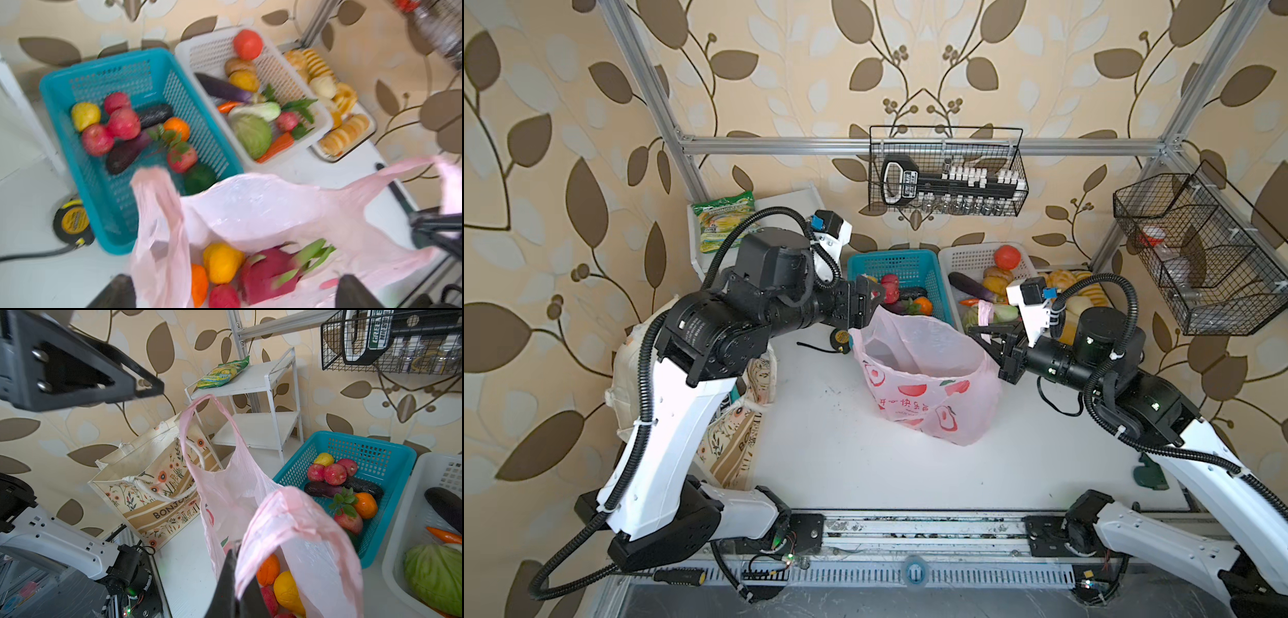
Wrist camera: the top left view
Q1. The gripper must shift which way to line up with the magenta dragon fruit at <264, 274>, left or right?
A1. right

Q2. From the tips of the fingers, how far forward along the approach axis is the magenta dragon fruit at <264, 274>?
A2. 9.6 inches

